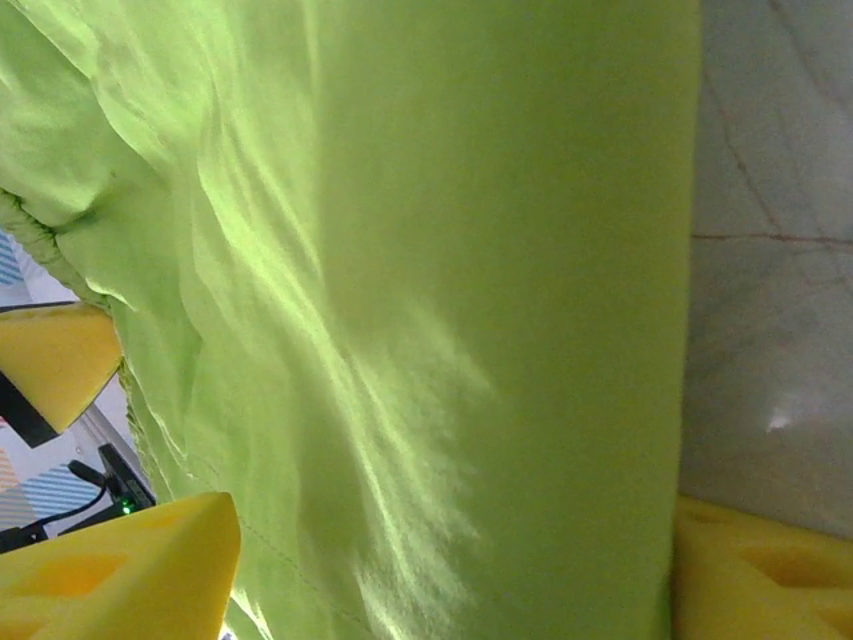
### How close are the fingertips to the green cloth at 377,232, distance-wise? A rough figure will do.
5 cm

